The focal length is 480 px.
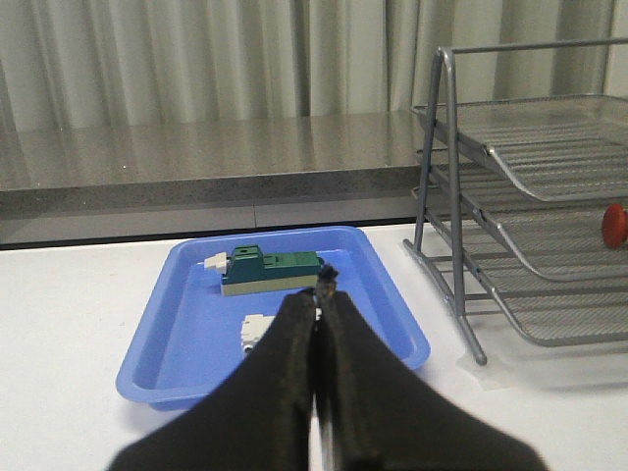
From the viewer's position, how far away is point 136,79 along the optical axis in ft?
4.053

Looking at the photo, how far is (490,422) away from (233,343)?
0.244m

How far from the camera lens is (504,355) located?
446 millimetres

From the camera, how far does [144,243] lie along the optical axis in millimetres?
747

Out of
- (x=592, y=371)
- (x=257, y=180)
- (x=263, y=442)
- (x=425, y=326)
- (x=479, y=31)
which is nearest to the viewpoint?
(x=263, y=442)

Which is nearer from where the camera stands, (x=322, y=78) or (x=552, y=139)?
(x=552, y=139)

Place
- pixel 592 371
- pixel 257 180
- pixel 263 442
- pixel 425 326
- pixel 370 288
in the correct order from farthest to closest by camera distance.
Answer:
pixel 257 180
pixel 370 288
pixel 425 326
pixel 592 371
pixel 263 442

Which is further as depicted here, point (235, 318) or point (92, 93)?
point (92, 93)

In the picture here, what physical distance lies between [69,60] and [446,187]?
3.571ft

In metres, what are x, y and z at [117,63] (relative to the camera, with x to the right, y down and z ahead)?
(-0.496, -0.378, 1.216)

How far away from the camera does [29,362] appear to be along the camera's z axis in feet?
1.559

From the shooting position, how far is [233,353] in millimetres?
466

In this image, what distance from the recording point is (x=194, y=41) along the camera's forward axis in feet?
3.948

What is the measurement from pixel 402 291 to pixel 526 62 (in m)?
1.003

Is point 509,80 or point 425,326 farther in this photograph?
point 509,80

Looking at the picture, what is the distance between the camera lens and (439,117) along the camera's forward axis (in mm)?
534

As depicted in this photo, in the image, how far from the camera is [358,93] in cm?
127.4

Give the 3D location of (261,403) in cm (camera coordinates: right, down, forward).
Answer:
(-0.8, 2.8, 7.1)

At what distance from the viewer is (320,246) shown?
681 mm

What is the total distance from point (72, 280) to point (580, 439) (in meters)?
0.594

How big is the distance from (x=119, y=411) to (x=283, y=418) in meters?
0.395

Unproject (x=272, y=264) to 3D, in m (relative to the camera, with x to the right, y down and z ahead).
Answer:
(-0.051, 0.061, 0.578)

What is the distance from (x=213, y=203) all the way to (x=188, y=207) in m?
0.038
